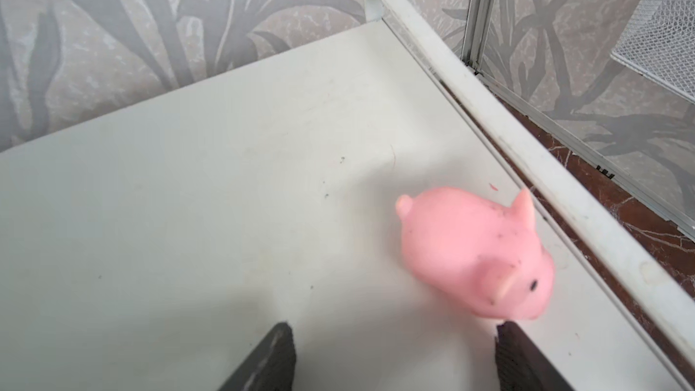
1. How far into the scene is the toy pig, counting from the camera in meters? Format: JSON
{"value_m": 0.089}
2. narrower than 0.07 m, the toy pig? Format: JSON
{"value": true}
